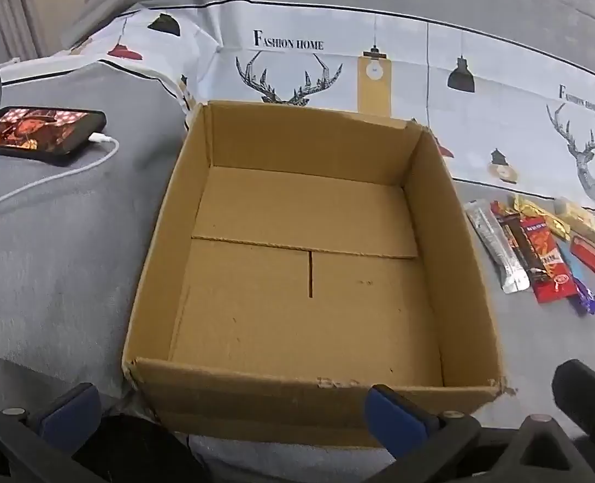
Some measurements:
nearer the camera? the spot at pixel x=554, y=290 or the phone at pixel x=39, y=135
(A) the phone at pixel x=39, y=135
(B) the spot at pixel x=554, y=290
(A)
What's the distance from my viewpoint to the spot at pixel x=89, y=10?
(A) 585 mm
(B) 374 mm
(A)
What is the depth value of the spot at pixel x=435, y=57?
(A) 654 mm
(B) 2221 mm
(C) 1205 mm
(A)
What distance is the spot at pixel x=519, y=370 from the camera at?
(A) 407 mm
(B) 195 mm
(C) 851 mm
(A)
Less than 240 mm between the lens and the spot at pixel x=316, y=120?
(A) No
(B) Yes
(A)
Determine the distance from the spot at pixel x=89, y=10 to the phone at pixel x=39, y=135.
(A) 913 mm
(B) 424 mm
(B)
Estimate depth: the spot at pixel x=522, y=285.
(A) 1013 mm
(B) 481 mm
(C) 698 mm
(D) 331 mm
(B)
